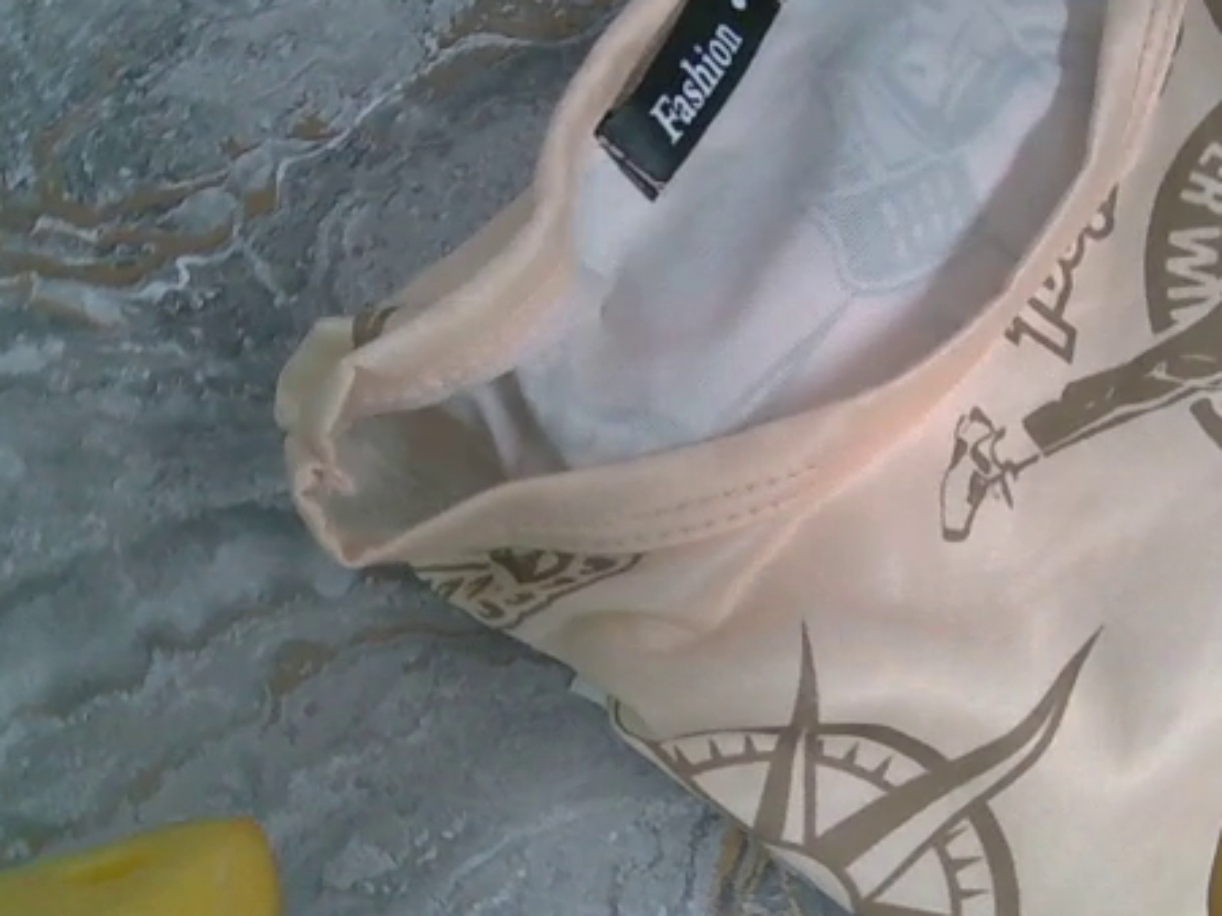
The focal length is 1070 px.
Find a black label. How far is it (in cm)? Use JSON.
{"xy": [659, 123], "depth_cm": 17.7}
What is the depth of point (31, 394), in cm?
17.1
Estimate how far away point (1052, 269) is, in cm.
17.5
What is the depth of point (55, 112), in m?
0.177
